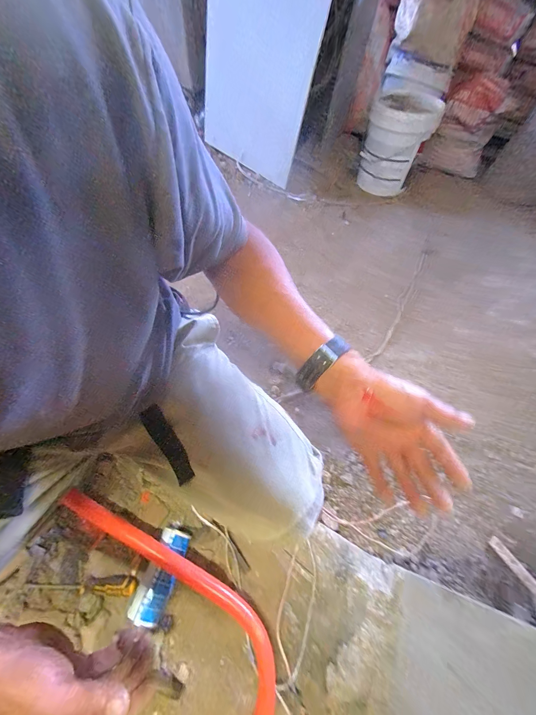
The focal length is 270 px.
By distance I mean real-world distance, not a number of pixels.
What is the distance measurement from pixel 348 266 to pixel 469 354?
0.547 meters

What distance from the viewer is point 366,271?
43.26 inches

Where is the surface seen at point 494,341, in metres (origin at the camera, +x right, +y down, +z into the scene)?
(0.790, -0.054, 0.949)

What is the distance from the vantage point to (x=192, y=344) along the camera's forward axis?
44.3 centimetres

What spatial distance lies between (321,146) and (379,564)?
1769 mm

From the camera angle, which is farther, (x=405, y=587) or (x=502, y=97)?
(x=502, y=97)

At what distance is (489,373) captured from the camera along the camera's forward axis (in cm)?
89.6

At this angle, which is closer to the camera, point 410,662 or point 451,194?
point 410,662

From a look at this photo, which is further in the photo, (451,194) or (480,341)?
(451,194)

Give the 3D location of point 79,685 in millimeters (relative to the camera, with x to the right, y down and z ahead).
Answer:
(-160, 278, 231)

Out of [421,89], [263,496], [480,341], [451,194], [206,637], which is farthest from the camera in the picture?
[451,194]

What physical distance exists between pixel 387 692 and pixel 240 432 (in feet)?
1.604

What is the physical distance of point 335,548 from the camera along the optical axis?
1.947ft

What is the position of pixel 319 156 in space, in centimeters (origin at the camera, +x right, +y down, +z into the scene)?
(27.3, -106.3, 143.7)

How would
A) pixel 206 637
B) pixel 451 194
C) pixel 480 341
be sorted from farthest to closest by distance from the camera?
pixel 451 194, pixel 480 341, pixel 206 637

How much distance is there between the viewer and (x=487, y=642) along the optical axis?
346 mm

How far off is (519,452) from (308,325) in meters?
0.880

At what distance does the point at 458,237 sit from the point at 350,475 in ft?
3.881

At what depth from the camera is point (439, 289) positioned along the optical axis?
3.437ft

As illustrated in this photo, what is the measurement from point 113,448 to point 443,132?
197.5cm

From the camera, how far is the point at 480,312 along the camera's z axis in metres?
1.012

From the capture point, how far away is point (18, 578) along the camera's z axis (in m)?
0.586

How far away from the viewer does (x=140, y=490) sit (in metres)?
0.676
